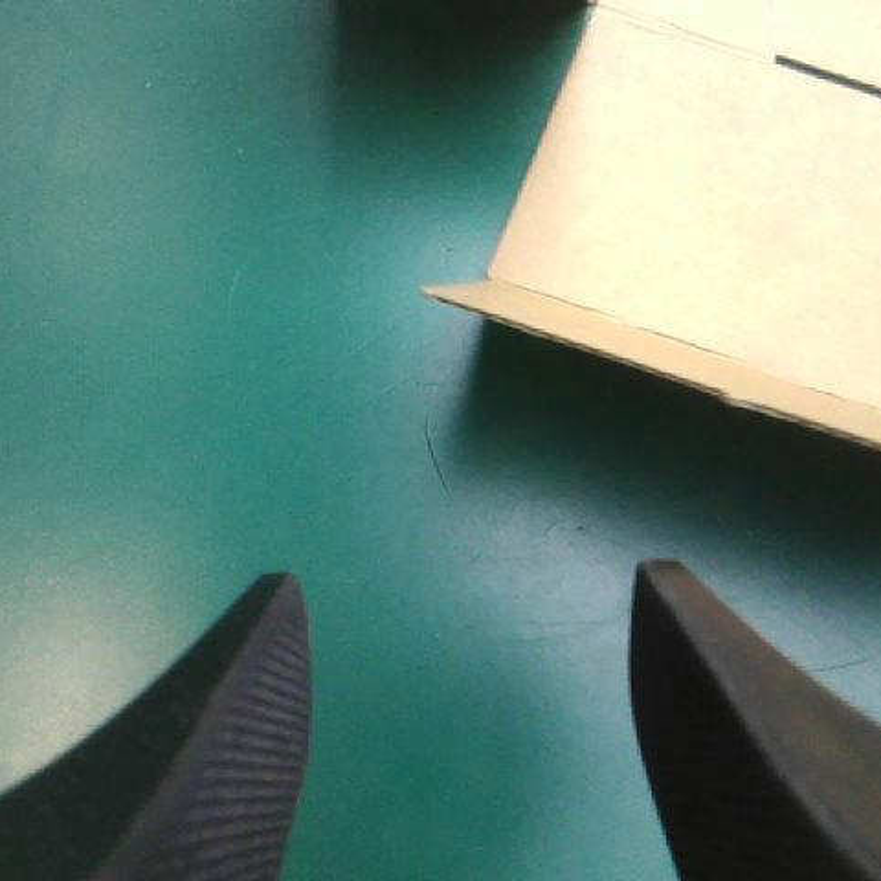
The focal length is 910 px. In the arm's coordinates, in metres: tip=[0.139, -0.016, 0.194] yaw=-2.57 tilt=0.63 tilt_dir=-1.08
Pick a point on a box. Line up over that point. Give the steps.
Box: at (799, 239)
Going straight down, the gripper lands at: (443, 637)
Gap right in the picture ≈ 0.109 m
Gap up in the picture ≈ 0.113 m
Picture right, in the arm's axes = (cos(yaw), sin(yaw)) = (cos(-2.57), sin(-2.57)) = (-0.841, -0.541)
Picture up, in the arm's axes = (-sin(yaw), cos(yaw)) = (0.541, -0.841)
Move = gap right × picture right + gap up × picture up = 0.109 × (-0.841, -0.541) + 0.113 × (0.541, -0.841) = (-0.031, -0.154) m
New position = tip + move = (0.139, -0.016) + (-0.031, -0.154) = (0.108, -0.170) m
Length of the move = √((-0.031)² + (-0.154)²) = 0.157 m
Lined up to begin with (within 0.02 m)? 0.157 ≥ 0.02, so no
